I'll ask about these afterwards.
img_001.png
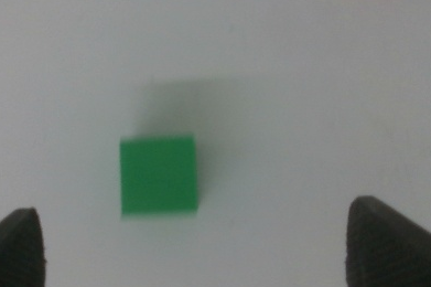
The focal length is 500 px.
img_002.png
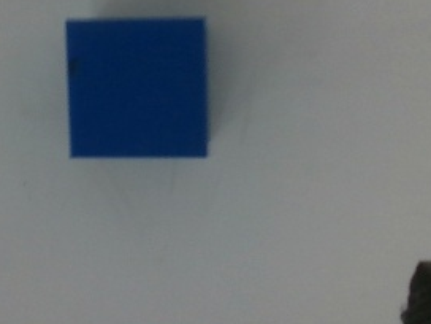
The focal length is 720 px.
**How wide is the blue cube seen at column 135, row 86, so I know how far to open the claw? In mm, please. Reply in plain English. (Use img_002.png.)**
Maybe 52 mm.

